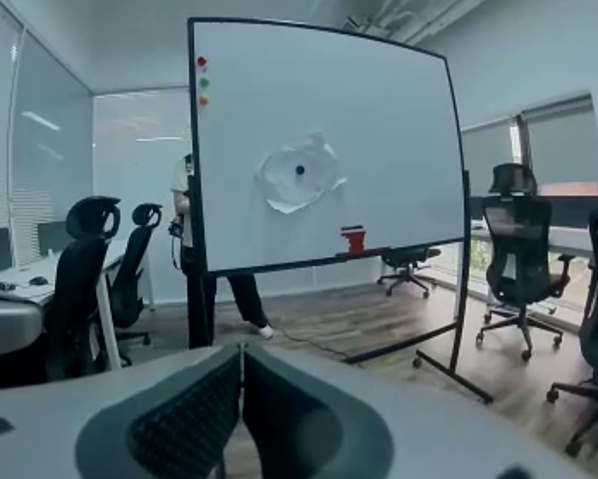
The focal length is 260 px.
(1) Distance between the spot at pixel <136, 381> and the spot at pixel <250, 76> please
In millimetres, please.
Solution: ~928 millimetres
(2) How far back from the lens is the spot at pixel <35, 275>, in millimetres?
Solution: ~925 millimetres
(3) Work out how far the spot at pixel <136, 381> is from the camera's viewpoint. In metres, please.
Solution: ~0.062 metres
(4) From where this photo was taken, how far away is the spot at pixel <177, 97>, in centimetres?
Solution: ~232.3 centimetres
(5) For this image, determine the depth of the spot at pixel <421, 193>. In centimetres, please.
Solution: ~107.2 centimetres
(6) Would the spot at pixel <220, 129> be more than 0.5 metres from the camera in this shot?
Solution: yep
